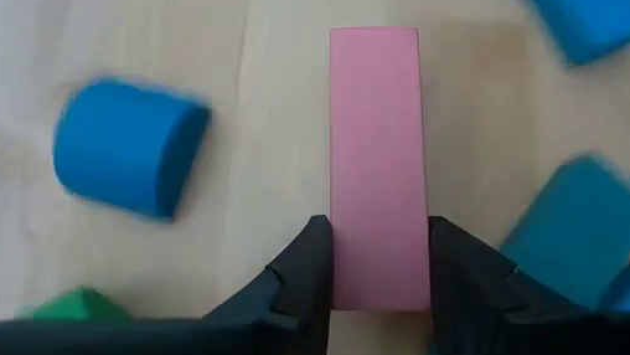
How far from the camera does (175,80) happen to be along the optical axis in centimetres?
13.1

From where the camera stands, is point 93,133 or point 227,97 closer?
point 93,133

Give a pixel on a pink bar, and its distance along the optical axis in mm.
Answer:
[377, 133], 101 mm

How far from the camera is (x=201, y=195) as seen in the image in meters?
0.12

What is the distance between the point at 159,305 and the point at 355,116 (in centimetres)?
7.7

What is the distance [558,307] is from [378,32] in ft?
0.26

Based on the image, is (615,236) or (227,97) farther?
(227,97)

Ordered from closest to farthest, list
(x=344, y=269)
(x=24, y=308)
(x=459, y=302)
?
1. (x=459, y=302)
2. (x=344, y=269)
3. (x=24, y=308)

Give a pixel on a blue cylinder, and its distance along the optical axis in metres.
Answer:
[128, 149], 0.105 metres

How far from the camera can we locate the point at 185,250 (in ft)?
0.39

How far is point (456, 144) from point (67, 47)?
13.0cm

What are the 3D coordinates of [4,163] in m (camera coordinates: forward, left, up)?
(0.127, 0.095, 0.004)

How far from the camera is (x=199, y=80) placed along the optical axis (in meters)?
0.13

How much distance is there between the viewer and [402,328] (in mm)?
113

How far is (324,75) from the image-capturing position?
13.0cm

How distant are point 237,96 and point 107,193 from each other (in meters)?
0.05

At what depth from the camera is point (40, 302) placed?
0.12 metres

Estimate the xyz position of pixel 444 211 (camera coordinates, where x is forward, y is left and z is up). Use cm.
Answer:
(11.9, -3.9, -1.0)

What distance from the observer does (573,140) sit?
0.402ft
